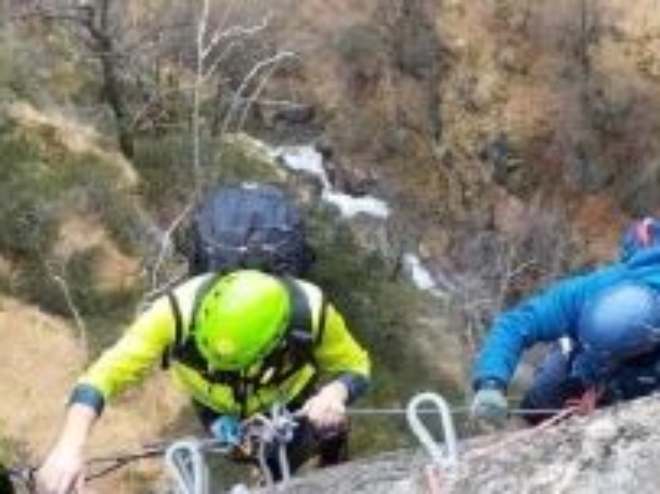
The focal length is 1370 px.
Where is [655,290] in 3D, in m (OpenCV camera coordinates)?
(1.35, 0.18, 5.73)

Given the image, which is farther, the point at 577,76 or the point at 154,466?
the point at 577,76

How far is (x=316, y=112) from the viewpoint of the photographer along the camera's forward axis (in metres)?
31.8

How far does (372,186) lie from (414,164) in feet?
3.54

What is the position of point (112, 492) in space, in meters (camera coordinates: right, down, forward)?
(-2.97, 3.34, 18.59)

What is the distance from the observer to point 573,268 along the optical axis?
89.0 ft

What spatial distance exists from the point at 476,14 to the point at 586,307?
84.2ft

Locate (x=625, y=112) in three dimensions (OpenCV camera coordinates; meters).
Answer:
(5.99, -2.74, 27.99)

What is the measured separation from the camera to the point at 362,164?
30721 mm

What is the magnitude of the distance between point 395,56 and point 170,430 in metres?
13.5

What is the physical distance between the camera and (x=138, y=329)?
19.0 feet

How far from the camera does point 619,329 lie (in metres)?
5.56

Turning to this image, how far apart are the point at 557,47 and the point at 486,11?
7.58ft

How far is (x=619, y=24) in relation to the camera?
28.8 metres

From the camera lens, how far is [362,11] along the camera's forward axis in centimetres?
3147

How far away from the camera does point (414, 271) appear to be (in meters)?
28.3

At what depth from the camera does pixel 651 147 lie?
2782cm

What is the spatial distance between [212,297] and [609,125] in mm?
23403

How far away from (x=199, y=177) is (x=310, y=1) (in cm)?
1160
